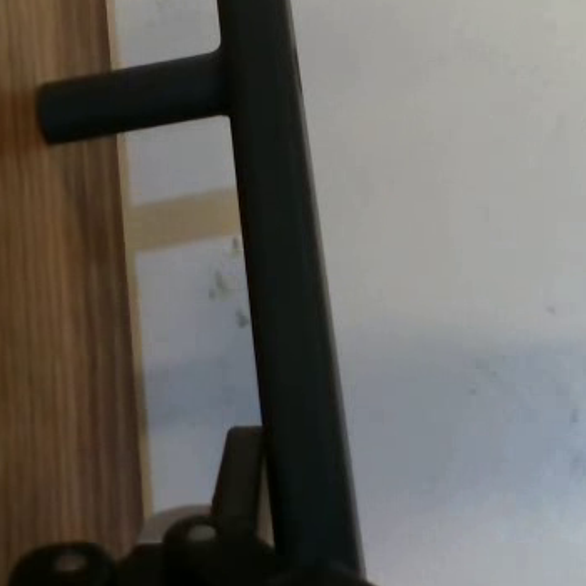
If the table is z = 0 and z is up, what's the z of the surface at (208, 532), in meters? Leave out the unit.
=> 0.120
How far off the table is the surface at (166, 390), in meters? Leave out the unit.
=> 0.000
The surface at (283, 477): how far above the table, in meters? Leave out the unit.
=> 0.082
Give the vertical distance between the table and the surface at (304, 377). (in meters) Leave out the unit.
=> 0.080
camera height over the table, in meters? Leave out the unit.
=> 0.248
